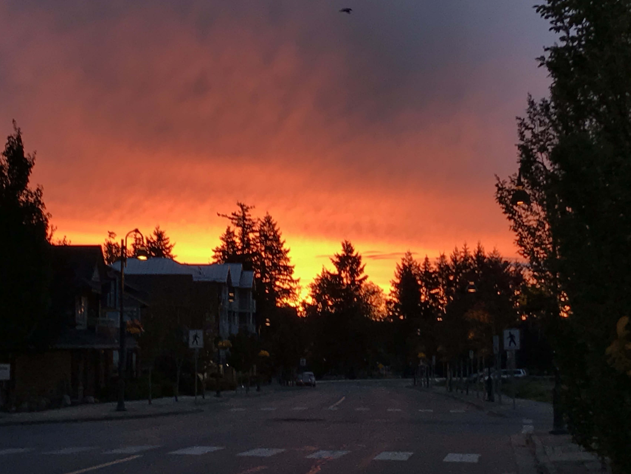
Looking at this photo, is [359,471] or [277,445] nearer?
[359,471]

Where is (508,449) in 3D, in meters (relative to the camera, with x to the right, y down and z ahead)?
(4.59, 5.03, 23.24)

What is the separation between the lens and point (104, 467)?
18074mm

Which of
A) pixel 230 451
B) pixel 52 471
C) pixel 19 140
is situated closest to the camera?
pixel 52 471

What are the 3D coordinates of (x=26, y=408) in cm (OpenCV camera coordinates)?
(-1198, 711, 4096)

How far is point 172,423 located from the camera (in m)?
33.5

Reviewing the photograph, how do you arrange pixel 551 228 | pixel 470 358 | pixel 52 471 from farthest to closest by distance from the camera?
pixel 470 358 → pixel 52 471 → pixel 551 228

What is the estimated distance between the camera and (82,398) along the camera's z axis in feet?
158

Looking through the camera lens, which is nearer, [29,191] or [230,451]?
[230,451]

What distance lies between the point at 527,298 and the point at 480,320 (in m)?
31.2

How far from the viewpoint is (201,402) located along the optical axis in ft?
172

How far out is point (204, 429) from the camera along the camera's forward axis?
29.4 meters

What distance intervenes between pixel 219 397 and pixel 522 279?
76.2ft

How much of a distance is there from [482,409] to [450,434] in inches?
644

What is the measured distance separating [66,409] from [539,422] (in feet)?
67.0

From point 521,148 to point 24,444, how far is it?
47.7ft

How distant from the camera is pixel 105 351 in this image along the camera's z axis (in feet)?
187

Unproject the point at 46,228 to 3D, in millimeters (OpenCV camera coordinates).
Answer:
(-10330, -338, 37951)

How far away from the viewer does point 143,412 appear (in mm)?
39220

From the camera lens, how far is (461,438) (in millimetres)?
26301

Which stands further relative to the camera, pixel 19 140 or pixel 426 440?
pixel 19 140

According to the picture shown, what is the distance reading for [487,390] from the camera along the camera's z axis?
177ft

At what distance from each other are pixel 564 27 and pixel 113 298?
161 feet
